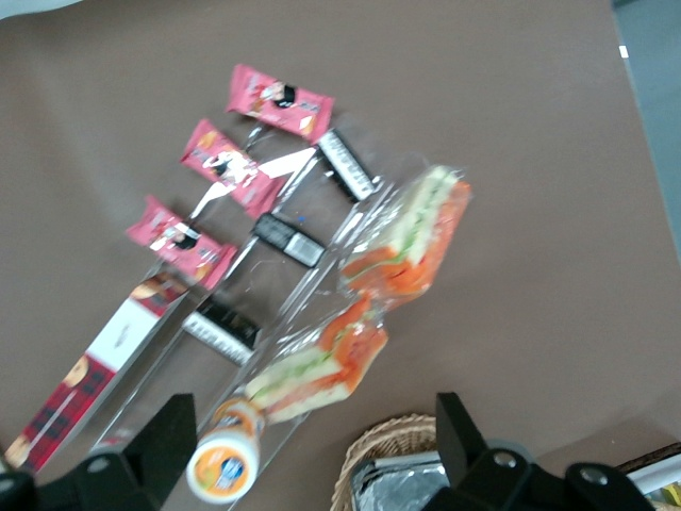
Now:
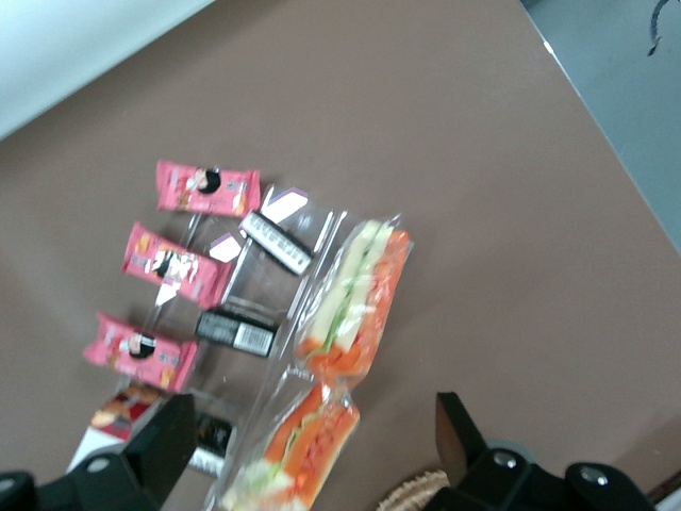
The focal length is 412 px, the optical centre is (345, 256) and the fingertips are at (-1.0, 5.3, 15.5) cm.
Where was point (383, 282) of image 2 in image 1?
[447, 220]
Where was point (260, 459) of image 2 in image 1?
[310, 346]
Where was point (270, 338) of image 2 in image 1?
[320, 252]
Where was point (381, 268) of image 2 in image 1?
[447, 208]
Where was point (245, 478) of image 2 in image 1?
[285, 362]
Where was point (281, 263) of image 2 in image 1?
[344, 186]
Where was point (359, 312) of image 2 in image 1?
[426, 239]
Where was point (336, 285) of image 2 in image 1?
[408, 211]
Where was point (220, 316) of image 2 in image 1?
[279, 222]
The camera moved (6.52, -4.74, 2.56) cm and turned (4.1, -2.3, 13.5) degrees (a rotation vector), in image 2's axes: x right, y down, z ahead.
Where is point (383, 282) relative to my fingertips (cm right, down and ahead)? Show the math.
In image 1: (447, 220)
Lens distortion: small
With the camera's turn undone = (447, 220) rotated by (-4.1, 2.3, -13.5) degrees = (456, 224)
Disparity in x = 456 - 383 = 73 px
Pixels from centre = 456 - 345 = 111 px
Depth = (focal length × move right - pixels from centre × move ahead) / disparity = (412 × 6.52 - 111 × 2.56) / 73 = (2686.24 - 284.16) / 73 = 2402.08 / 73 = 32.9 cm
Right of the camera = (x - centre x) × depth / focal length = (383 - 345) × 32.9 / 412 = 3.0 cm
Down from the camera = (y - centre y) × depth / focal length = (282 - 256) × 32.9 / 412 = 2.1 cm
Offset = (right, down, depth) - fingertips = (3.0, 2.1, 32.9) - (-1.0, 5.3, 15.5) = (4.0, -3.2, 17.4) cm
Would the fingertips close on that exact spot? no
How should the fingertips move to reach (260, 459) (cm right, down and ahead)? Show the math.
In image 1: (310, 346)
Lens distortion: small
With the camera's turn undone = (310, 346) rotated by (-4.1, 2.3, -13.5) degrees = (352, 381)
Disparity in x = 352 - 260 = 92 px
Pixels from centre = 352 - 345 = 7 px
Depth = (focal length × move right - pixels from centre × move ahead) / disparity = (412 × 6.52 - 7 × 2.56) / 92 = (2686.24 - 17.92) / 92 = 2668.32 / 92 = 29.0 cm
Right of the camera ≈ -6.0 cm
Down from the camera ≈ 14.5 cm
Offset = (right, down, depth) - fingertips = (-6.0, 14.5, 29.0) - (-1.0, 5.3, 15.5) = (-5.0, 9.2, 13.5) cm
Would the fingertips close on that exact spot? no
